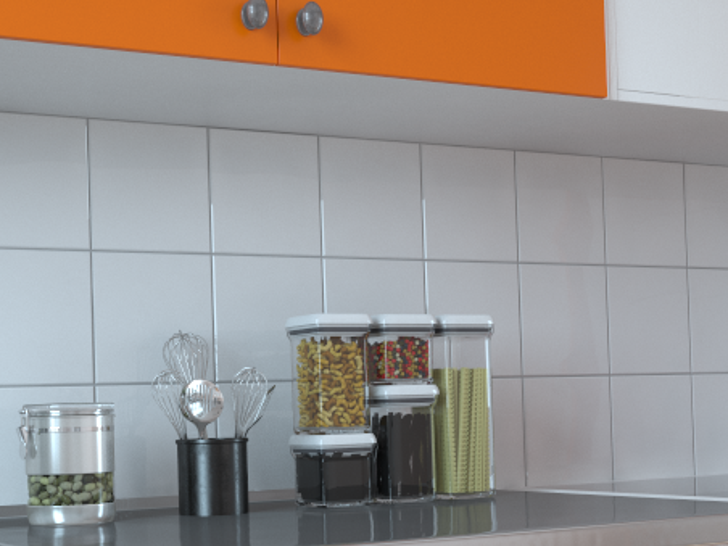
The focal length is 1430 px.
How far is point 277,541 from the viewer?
4.62ft

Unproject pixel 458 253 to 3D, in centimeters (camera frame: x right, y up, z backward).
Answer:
(15, 3, -231)

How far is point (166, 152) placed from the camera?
6.71 feet

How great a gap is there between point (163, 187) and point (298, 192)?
0.22 m

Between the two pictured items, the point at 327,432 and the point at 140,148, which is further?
the point at 140,148

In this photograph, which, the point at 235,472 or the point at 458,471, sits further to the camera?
the point at 458,471

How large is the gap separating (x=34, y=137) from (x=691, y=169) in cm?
122

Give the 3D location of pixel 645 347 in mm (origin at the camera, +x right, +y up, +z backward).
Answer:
(482, -129, -2502)

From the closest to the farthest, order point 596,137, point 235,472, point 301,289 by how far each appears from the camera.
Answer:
point 235,472
point 301,289
point 596,137

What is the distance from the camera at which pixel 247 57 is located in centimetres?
172

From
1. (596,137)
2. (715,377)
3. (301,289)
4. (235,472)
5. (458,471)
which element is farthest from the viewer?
(715,377)

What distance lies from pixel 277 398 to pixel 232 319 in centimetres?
14

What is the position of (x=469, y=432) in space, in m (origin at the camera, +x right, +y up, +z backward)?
(0.15, -0.23, -2.03)

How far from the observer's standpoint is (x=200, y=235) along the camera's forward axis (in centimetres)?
206

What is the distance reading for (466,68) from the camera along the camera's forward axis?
1.89 metres

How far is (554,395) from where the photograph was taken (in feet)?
7.82

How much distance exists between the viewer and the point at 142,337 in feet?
6.54

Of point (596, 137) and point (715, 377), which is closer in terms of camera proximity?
point (596, 137)

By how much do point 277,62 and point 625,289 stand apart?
0.97m

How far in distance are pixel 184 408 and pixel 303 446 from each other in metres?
0.21

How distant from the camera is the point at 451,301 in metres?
2.29

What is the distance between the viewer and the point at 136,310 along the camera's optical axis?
1995 millimetres

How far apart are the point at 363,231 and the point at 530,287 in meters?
0.33
